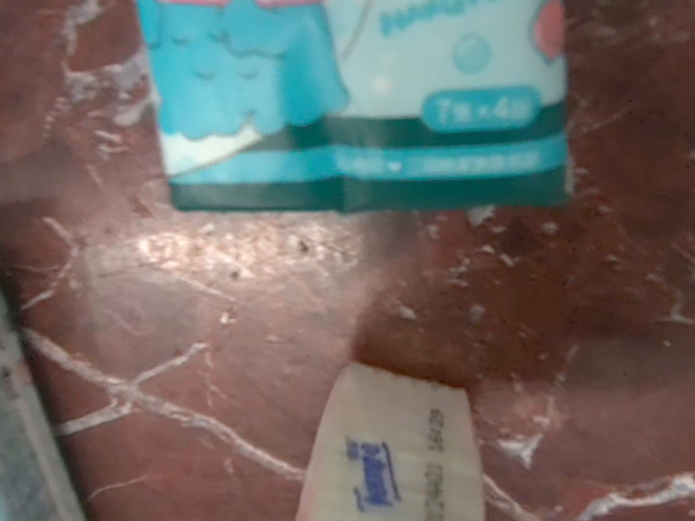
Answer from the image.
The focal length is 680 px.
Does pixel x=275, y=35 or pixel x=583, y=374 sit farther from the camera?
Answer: pixel x=583, y=374
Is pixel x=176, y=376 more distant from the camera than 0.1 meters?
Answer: Yep.
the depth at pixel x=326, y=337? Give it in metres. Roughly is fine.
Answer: 0.13
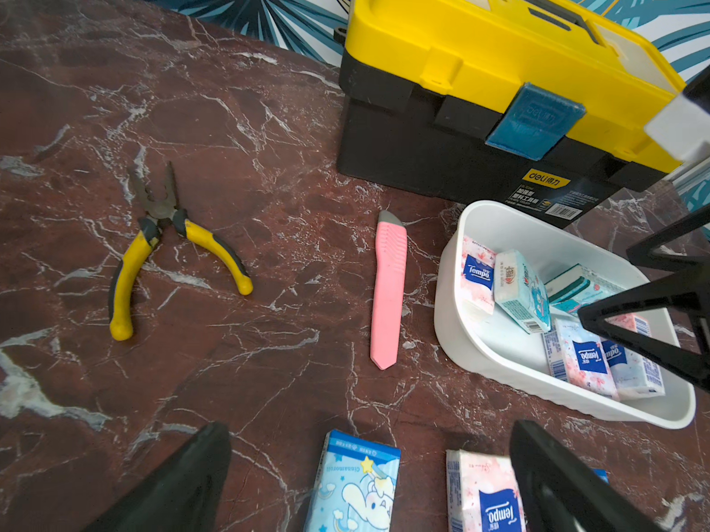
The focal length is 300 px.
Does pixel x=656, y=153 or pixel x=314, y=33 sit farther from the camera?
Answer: pixel x=314, y=33
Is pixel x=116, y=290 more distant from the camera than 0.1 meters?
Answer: Yep.
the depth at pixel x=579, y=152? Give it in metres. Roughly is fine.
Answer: 0.29
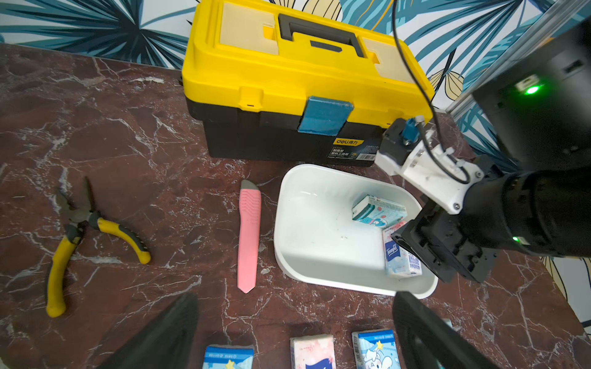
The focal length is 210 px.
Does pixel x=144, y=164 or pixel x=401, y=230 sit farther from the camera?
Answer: pixel x=144, y=164
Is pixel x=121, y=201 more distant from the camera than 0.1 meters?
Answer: Yep.
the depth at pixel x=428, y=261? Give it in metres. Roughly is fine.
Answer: 0.21
